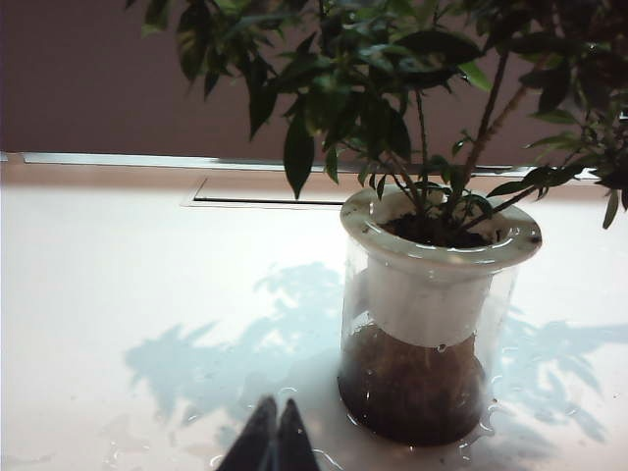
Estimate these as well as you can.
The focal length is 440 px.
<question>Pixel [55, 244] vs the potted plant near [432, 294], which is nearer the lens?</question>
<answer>Between pixel [55, 244] and the potted plant near [432, 294], the lens is nearest to the potted plant near [432, 294].</answer>
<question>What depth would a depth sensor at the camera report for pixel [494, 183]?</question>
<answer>The depth of pixel [494, 183] is 72.1 cm.</answer>
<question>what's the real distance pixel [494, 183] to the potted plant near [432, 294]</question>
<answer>The estimated distance from the potted plant near [432, 294] to pixel [494, 183] is 54.6 cm.</answer>
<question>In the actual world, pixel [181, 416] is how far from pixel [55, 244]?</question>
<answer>The distance from pixel [181, 416] to pixel [55, 244] is 30.3 cm.</answer>
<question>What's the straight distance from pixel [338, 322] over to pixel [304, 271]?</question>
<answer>The real-world distance between pixel [338, 322] and pixel [304, 271] is approximately 8.9 cm.</answer>
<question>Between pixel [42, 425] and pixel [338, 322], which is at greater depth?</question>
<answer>Of the pair pixel [42, 425] and pixel [338, 322], the one farther out is pixel [338, 322].</answer>
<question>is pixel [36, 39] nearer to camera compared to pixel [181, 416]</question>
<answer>no</answer>
